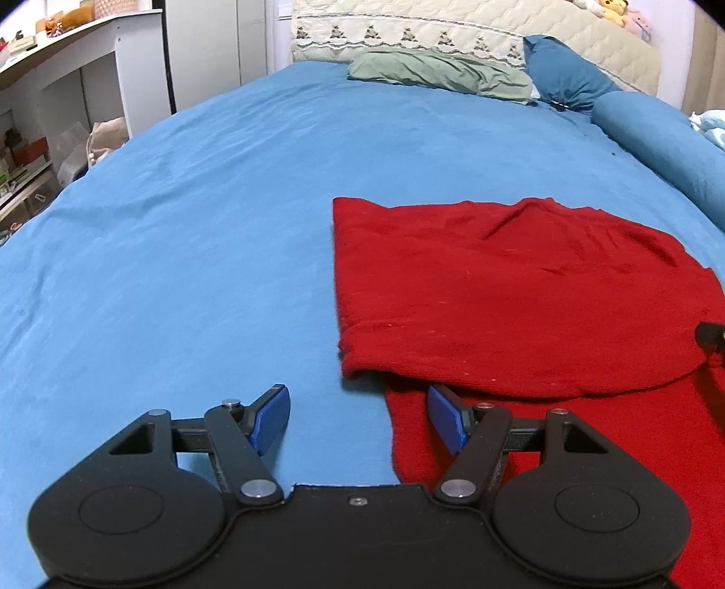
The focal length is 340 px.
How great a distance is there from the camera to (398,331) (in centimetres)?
16.5

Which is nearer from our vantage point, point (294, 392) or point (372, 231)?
point (294, 392)

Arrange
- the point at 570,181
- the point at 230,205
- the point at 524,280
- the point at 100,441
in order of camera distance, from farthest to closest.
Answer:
the point at 570,181
the point at 230,205
the point at 524,280
the point at 100,441

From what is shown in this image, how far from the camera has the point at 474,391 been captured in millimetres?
146

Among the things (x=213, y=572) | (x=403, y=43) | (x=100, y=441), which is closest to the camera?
(x=213, y=572)

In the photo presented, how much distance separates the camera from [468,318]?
6.90 inches

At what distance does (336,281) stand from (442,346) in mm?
80

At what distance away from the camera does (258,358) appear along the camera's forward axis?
6.65 inches

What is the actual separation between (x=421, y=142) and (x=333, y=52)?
42.43 inches

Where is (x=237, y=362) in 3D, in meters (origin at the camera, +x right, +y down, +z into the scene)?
(-0.063, 0.025, 0.167)

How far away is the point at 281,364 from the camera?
0.167m

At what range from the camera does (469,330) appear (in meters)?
0.168

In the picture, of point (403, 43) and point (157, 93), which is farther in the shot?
point (403, 43)

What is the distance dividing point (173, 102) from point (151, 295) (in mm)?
911

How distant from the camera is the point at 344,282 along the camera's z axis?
201 mm

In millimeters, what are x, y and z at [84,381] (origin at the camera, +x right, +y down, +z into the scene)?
(-162, 40, 147)

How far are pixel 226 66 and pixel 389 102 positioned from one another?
86.7cm

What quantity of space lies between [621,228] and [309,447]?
38.6 centimetres

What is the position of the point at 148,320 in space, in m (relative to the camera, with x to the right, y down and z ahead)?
(-0.132, 0.004, 0.182)

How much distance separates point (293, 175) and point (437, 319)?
0.233m

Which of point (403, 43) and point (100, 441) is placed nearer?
point (100, 441)

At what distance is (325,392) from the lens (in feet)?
0.516

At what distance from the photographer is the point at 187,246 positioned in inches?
9.22
